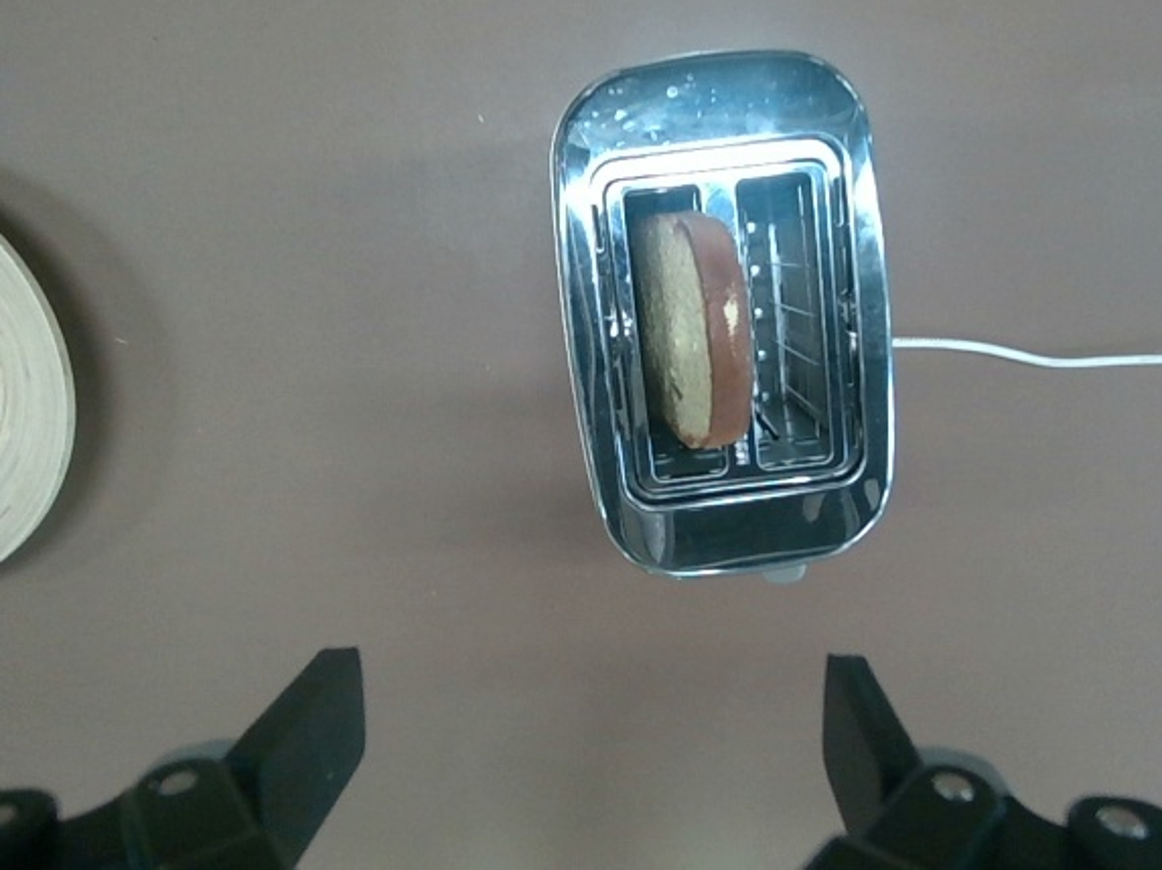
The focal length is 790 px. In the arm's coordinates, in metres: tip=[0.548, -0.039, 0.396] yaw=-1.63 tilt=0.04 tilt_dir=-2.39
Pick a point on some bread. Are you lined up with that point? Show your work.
Bread: at (692, 291)
Where the gripper would land: (614, 445)
Error right in the picture ≈ 0.034 m
Error up in the picture ≈ 0.075 m
Picture right, in the arm's axes = (cos(yaw), sin(yaw)) = (cos(-1.63), sin(-1.63)) = (-0.059, -0.998)
Picture up, in the arm's axes = (-sin(yaw), cos(yaw)) = (0.998, -0.059)
Move = error right × picture right + error up × picture up = 0.034 × (-0.059, -0.998) + 0.075 × (0.998, -0.059) = (0.073, -0.038) m
Target = tip + move = (0.548, -0.039) + (0.073, -0.038) = (0.621, -0.077) m
Distance to move = √(0.073² + (-0.038)²) = 0.082 m
Lined up (within 0.02 m)? 0.082 ≥ 0.02, so no
